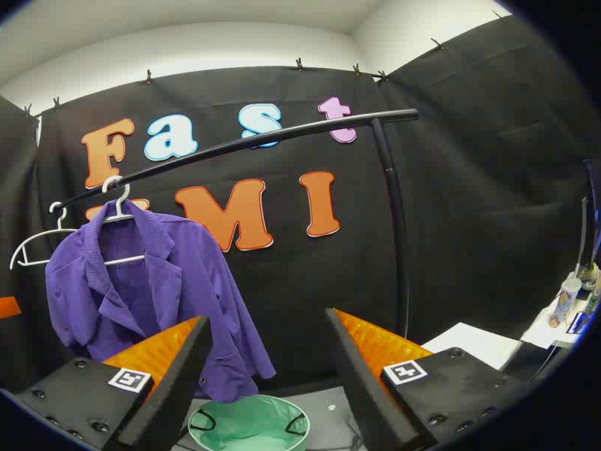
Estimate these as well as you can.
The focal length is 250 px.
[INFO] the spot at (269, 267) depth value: 101.3 cm
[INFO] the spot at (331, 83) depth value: 110.0 cm
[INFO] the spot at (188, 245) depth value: 47.7 cm
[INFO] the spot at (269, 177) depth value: 99.6 cm
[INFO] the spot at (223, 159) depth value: 93.8 cm
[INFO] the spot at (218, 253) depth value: 52.7 cm
